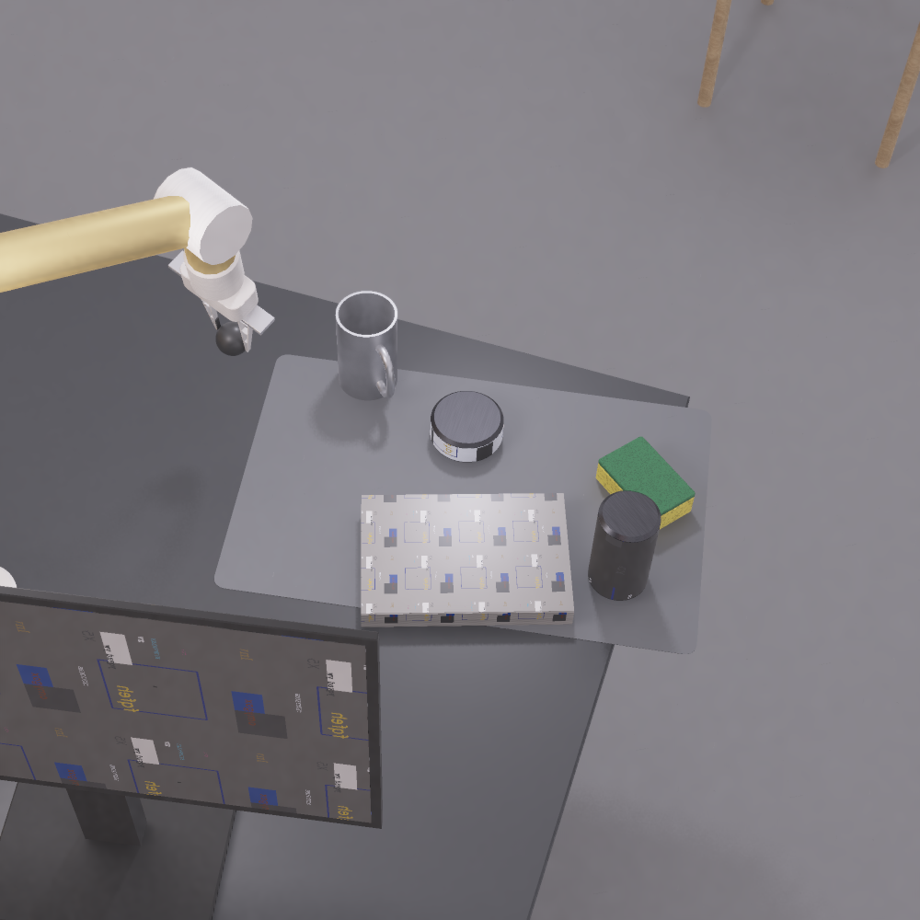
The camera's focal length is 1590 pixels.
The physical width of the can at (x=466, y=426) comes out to 0.3 ft.
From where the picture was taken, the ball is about 5.7 ft away.
